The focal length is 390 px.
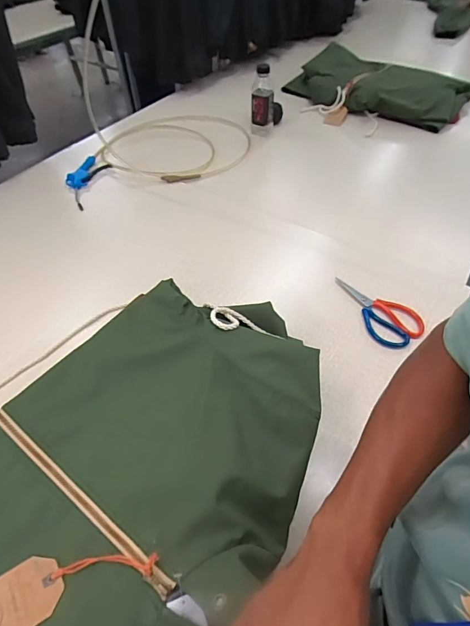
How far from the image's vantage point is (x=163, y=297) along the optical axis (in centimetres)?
60.7

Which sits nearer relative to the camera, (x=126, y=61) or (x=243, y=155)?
(x=243, y=155)

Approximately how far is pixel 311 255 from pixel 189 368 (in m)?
0.450

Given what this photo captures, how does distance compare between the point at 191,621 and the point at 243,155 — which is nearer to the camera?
the point at 191,621

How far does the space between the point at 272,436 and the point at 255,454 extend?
31 mm

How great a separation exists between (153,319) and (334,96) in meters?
1.237

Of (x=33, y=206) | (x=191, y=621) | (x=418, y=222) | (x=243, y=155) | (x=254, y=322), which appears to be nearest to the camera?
(x=191, y=621)

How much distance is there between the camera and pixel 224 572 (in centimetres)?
38.0

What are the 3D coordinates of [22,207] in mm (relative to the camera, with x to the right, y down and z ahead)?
(-577, -288, 1046)

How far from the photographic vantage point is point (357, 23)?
230.4cm

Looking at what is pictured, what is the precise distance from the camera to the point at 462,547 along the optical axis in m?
0.266

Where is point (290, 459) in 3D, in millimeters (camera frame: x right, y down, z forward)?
(68, 178, 471)

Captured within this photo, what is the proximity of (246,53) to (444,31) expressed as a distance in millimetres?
1079

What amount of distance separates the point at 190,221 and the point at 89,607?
0.807 m

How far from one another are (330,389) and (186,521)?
0.327m

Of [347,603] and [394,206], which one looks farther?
[394,206]

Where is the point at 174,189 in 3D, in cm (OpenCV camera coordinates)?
(-16.4, -33.4, 104.2)

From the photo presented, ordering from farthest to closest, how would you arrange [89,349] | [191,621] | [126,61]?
[126,61] > [89,349] > [191,621]

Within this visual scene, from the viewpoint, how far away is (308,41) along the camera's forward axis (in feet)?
6.287

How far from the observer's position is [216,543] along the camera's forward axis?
410 mm

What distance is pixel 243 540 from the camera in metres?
0.418

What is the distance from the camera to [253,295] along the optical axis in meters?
0.786

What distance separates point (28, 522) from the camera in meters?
0.425
